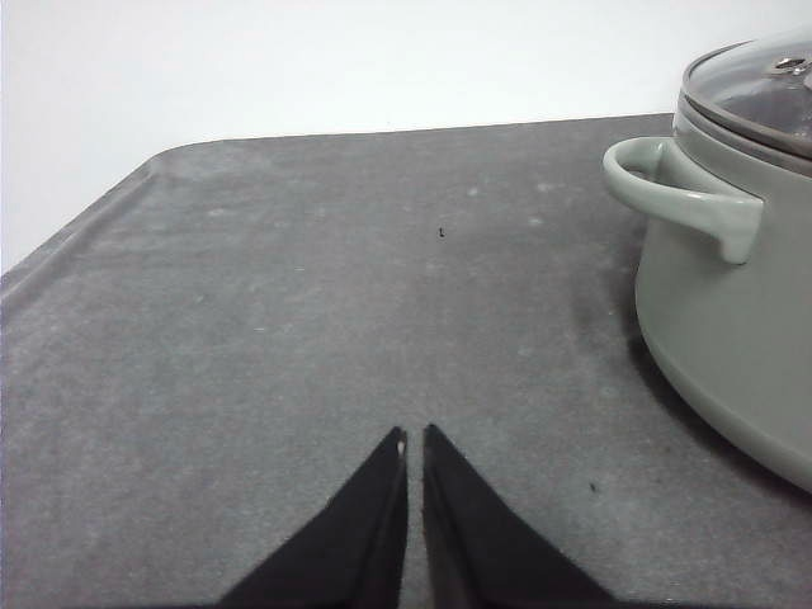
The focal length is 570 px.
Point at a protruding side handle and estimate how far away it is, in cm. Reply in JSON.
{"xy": [720, 209], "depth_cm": 20.1}
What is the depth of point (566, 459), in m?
0.269
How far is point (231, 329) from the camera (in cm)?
37.7
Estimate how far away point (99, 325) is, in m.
0.392
